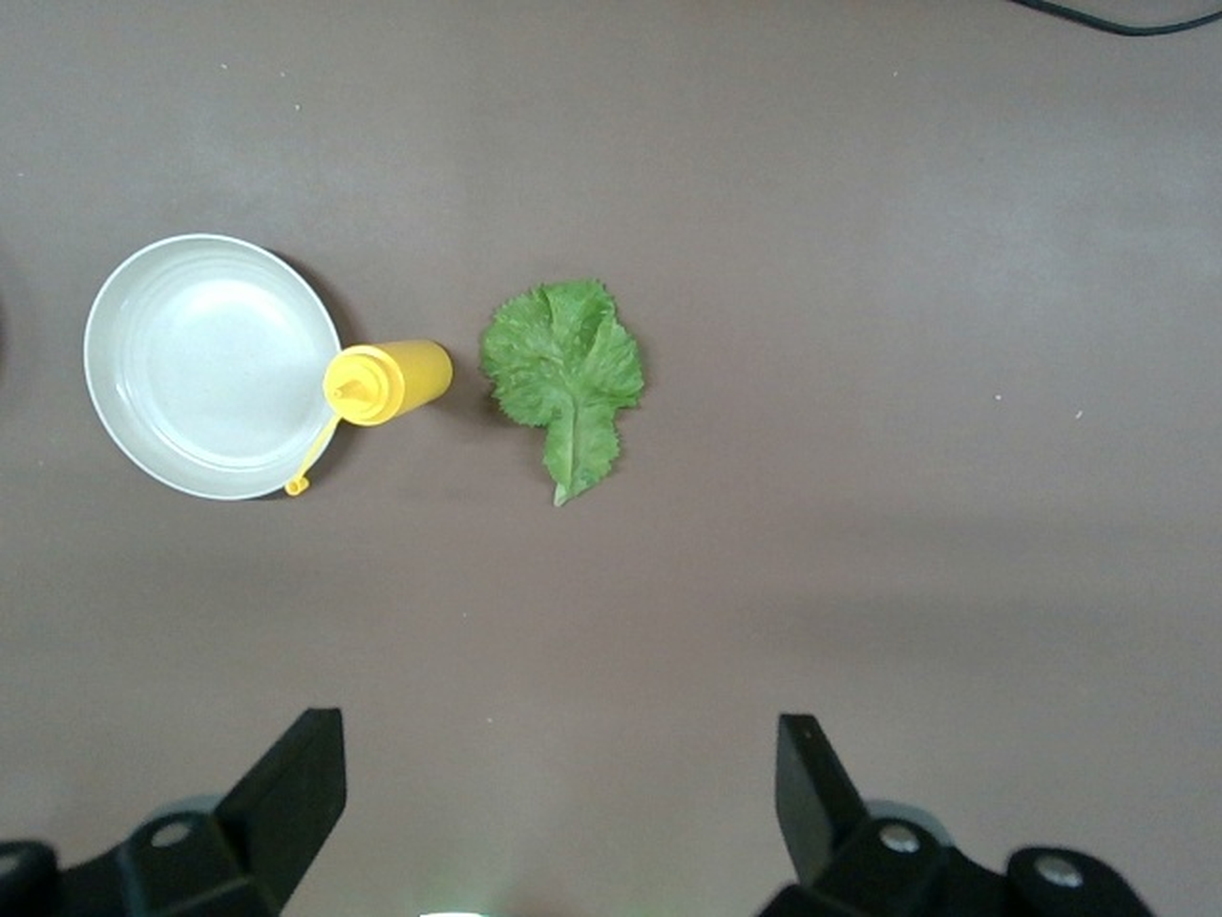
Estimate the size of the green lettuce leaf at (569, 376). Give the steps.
True size ≈ 14.1 cm
Edge pixels: (523, 294), (616, 457)
Size in pixels = √((616 − 523)² + (457 − 294)²) = 188 px
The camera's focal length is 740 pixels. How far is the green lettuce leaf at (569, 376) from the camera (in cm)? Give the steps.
Depth = focal length × true size ÷ size in pixels = 740 × 14.1 ÷ 188 = 55.5 cm
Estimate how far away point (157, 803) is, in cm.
65.1
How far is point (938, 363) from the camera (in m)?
0.561
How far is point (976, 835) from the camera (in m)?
0.636
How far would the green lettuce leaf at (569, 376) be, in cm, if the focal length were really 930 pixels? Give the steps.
Depth = focal length × true size ÷ size in pixels = 930 × 14.1 ÷ 188 = 69.8 cm
